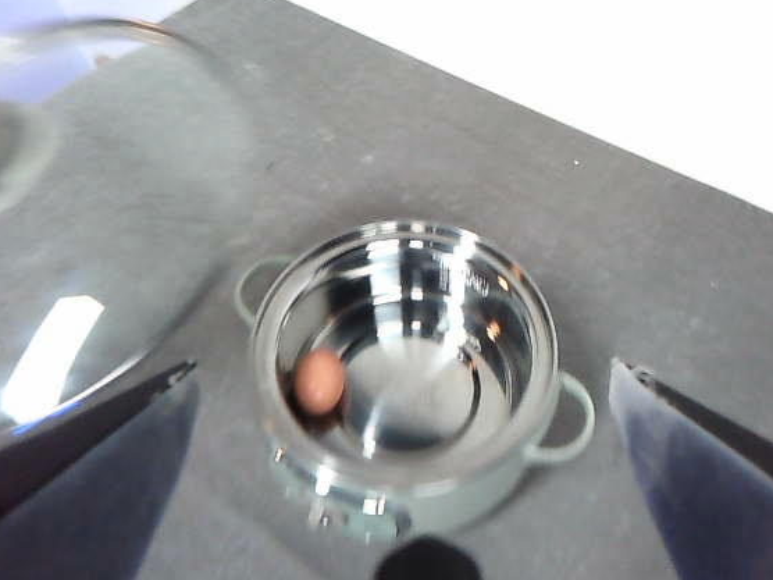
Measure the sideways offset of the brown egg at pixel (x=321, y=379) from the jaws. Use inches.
3.1 inches to the left or so.
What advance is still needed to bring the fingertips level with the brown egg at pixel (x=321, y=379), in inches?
About 12.7 inches along the axis.
